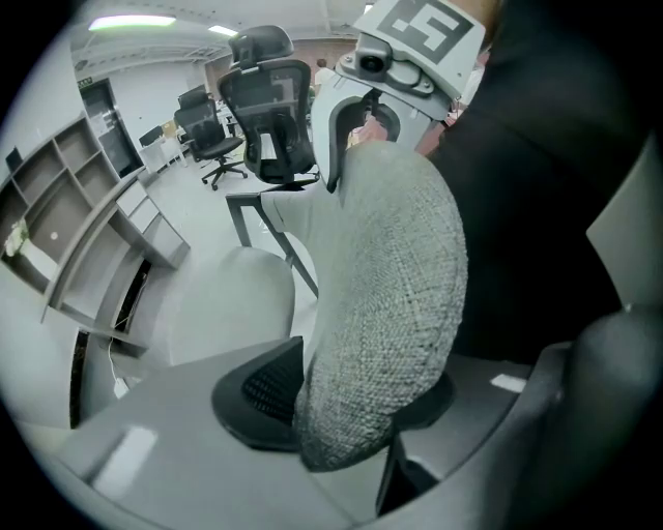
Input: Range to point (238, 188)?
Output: 152.7 cm
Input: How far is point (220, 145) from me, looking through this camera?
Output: 131.8 cm
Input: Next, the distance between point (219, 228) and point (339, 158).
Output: 147.3 cm
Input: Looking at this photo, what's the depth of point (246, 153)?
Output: 86.2 cm
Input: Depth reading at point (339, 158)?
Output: 13.8 cm
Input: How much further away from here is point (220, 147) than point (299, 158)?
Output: 38.9 cm
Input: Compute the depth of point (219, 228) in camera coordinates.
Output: 119.6 cm
